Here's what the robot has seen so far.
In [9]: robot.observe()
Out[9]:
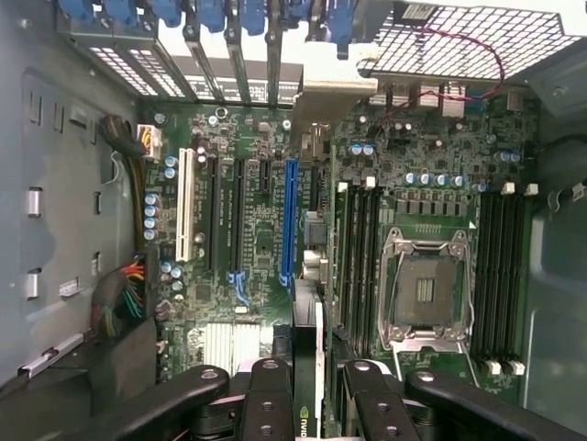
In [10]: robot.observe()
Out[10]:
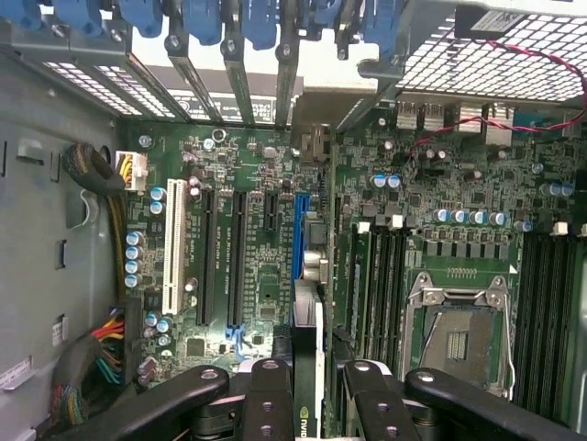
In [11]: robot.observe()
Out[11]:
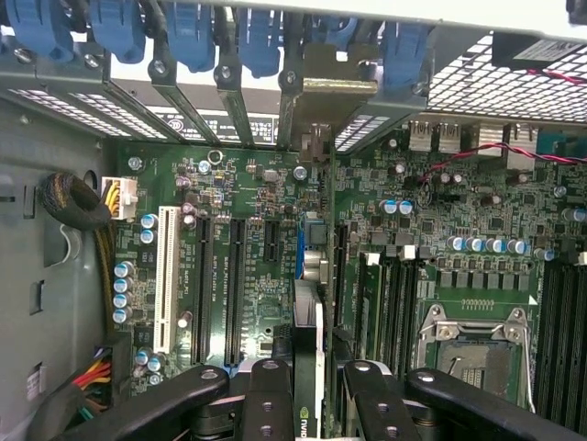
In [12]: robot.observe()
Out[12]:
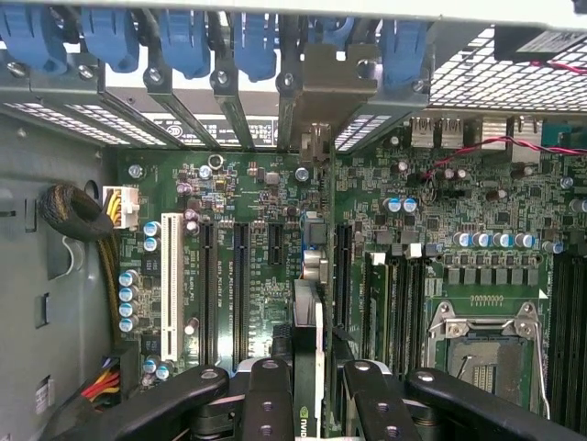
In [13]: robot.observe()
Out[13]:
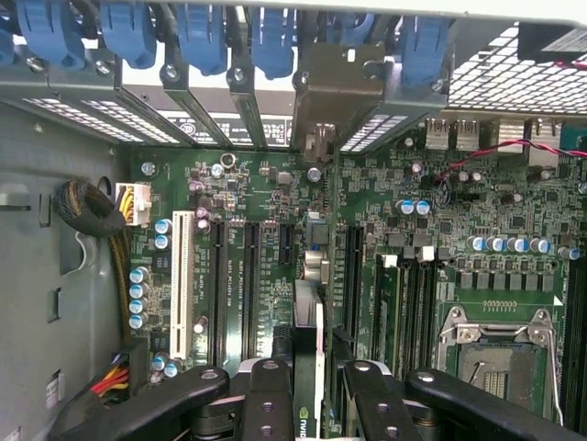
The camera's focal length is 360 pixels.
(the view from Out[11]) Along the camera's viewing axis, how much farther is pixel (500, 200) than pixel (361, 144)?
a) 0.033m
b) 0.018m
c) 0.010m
a
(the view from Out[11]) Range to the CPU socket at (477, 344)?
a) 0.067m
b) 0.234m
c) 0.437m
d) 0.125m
b
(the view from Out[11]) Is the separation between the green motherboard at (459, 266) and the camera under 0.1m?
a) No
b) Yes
a
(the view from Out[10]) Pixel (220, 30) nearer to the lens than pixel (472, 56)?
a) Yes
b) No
a
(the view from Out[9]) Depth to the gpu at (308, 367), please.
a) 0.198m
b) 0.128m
b
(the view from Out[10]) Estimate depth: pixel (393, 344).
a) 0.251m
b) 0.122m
a
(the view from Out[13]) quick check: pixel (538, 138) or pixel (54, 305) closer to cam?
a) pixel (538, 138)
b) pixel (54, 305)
b
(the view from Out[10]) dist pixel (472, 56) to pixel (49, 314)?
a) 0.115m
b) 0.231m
b
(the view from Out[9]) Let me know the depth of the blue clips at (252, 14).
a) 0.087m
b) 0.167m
b
